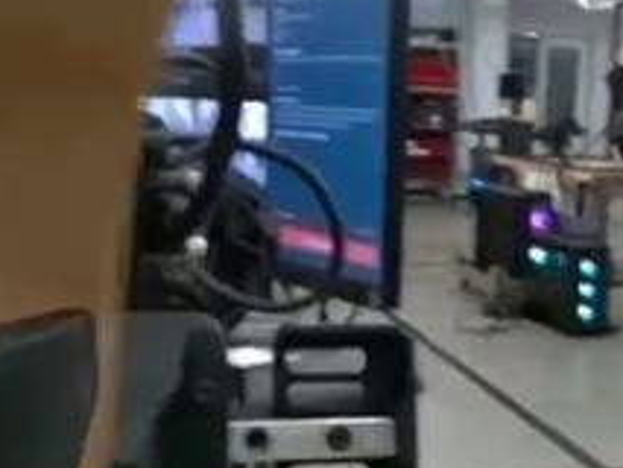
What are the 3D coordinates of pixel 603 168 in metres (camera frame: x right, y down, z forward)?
(1.557, -0.354, 5.075)

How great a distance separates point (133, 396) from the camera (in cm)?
18.3

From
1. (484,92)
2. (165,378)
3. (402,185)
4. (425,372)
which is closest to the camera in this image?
(165,378)

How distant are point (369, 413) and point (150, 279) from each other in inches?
2.73

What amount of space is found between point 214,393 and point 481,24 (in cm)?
551.5

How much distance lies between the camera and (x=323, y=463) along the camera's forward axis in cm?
24.2

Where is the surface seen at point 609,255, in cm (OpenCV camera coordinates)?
(156.6, 11.2, 502.4)

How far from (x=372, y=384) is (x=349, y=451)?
0.064ft

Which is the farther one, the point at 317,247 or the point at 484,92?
the point at 484,92

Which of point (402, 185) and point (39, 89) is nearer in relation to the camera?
point (39, 89)

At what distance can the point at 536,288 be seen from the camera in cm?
520.2

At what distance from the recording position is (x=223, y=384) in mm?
218

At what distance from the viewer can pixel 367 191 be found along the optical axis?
2.617ft

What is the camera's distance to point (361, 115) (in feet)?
2.603

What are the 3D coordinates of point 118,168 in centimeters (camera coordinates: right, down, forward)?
(-2.1, -0.7, 10.3)

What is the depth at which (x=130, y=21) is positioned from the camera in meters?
0.093

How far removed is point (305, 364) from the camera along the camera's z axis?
0.251 metres

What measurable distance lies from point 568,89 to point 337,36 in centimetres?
492.9

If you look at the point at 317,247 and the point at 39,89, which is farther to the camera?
the point at 317,247

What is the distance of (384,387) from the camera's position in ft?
0.818

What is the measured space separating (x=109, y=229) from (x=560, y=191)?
212.42 inches

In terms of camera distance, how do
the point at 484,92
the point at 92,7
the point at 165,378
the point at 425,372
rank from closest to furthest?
the point at 92,7 < the point at 165,378 < the point at 425,372 < the point at 484,92
